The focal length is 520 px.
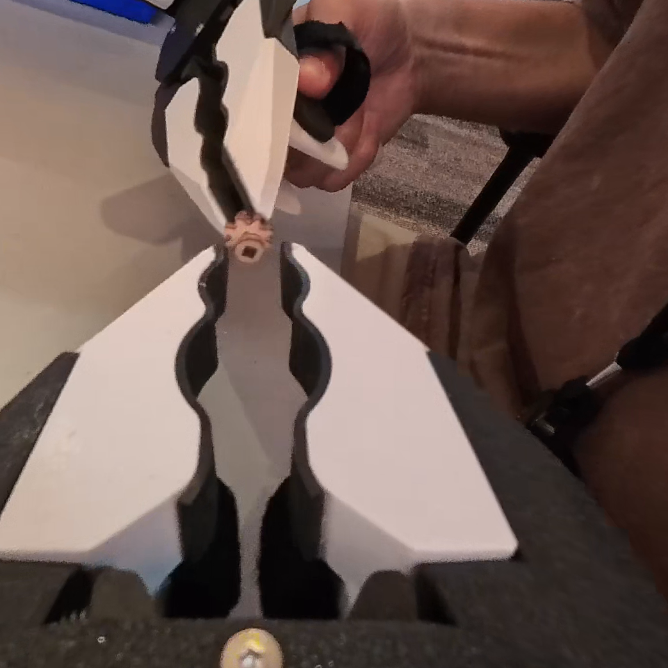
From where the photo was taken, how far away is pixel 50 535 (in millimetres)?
62

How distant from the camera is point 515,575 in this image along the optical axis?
0.220ft

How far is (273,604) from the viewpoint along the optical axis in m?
0.195

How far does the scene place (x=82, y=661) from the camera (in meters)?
0.048

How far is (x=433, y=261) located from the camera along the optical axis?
1.229 ft

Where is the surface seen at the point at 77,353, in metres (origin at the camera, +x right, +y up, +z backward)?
(-0.048, -0.003, -0.089)

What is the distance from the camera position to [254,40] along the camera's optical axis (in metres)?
0.171

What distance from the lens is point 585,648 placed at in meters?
0.061

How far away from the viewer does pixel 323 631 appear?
54 millimetres

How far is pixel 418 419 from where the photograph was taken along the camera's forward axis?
86 millimetres

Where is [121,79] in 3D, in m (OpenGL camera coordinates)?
(-0.155, 0.184, -0.340)
